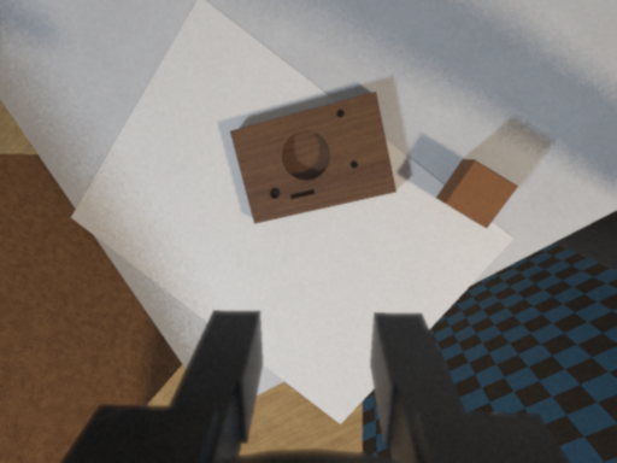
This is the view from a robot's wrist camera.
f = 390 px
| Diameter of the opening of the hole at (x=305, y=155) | 1.8in |
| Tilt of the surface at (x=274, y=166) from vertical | 90° |
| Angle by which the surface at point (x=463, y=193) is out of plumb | 90° |
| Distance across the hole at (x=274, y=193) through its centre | 0.4in |
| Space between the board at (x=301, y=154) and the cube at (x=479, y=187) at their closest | 1.5in |
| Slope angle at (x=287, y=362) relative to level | 0° |
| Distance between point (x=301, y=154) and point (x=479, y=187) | 6.2in |
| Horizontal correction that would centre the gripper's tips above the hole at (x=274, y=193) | 2.8in |
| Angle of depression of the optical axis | 77° |
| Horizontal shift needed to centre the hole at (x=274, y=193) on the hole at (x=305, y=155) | 1.8in |
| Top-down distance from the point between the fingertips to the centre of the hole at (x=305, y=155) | 2.7in |
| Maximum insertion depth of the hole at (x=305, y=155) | 0.4in |
